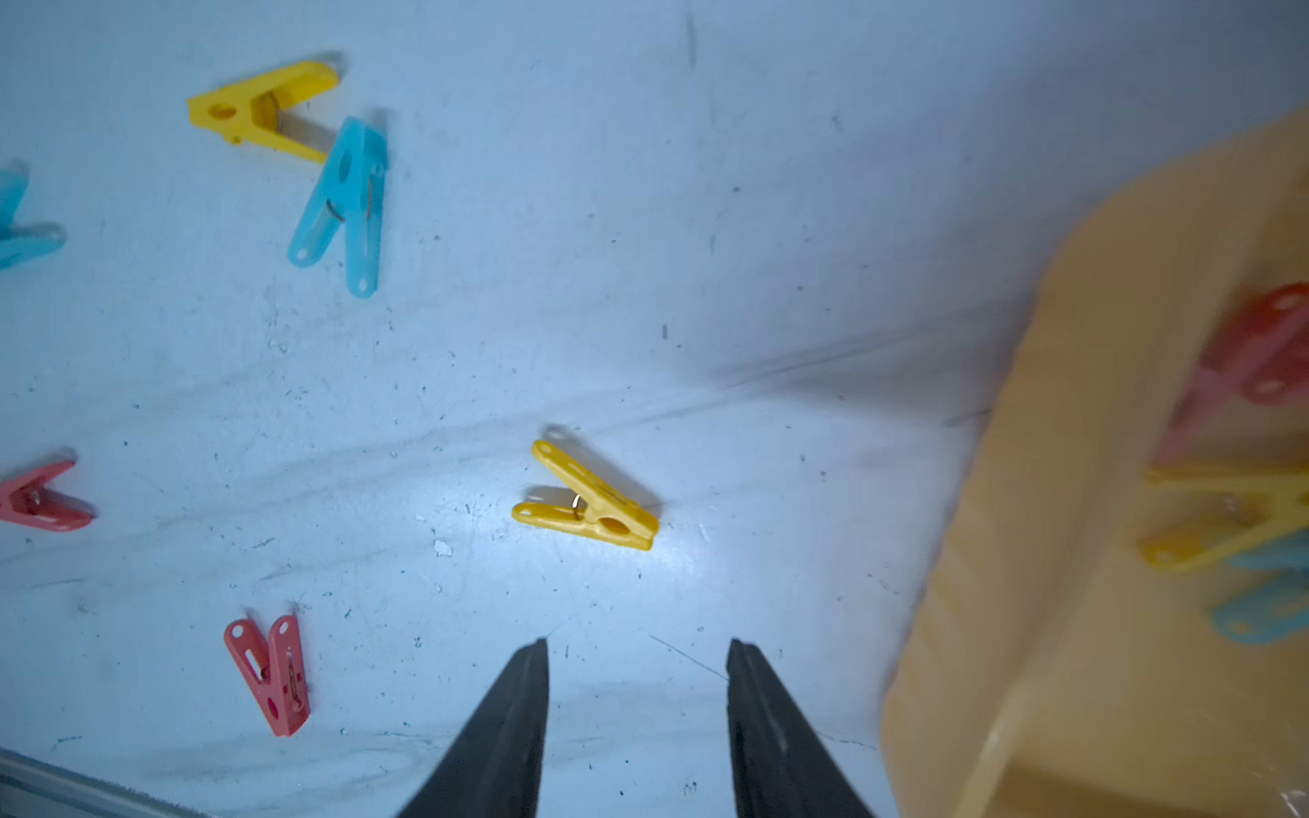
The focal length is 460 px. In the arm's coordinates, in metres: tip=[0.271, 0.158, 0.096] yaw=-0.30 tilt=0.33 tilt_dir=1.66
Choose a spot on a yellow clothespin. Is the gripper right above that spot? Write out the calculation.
Yellow clothespin: pixel (615, 521)
Where the gripper would land: (672, 510)
Error right in the image ~ -0.022 m
Error up in the image ~ -0.004 m
Image right, in the arm's axes = (cos(yaw), sin(yaw)) = (cos(-0.30), sin(-0.30)) = (0.955, -0.296)
Image up, in the arm's axes = (-sin(yaw), cos(yaw)) = (0.296, 0.955)
Move = error right * image right + error up * image up = -0.022 * (0.955, -0.296) + (-0.004) * (0.296, 0.955) = (-0.022, 0.003) m
Target = tip + move = (0.271, 0.158) + (-0.022, 0.003) = (0.249, 0.161) m
Length of the move = sqrt((-0.022)**2 + 0.003**2) = 0.022 m
Lined up (within 0.02 m)? 0.022 >= 0.02, so no
